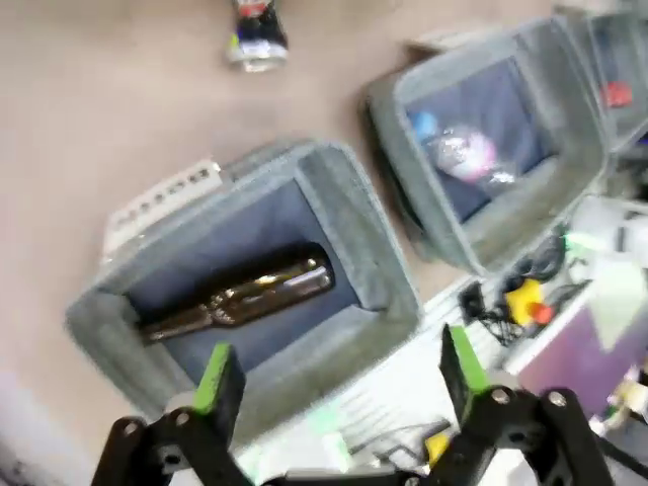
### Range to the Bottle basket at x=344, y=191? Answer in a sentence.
Seen from the camera, the Bottle basket at x=344, y=191 lies at a depth of 13.5 inches.

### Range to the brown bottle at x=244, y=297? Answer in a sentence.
Seen from the camera, the brown bottle at x=244, y=297 lies at a depth of 12.9 inches.

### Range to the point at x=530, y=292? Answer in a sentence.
Seen from the camera, the point at x=530, y=292 lies at a depth of 26.1 inches.

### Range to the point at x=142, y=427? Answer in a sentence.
Seen from the camera, the point at x=142, y=427 lies at a depth of 3.5 inches.

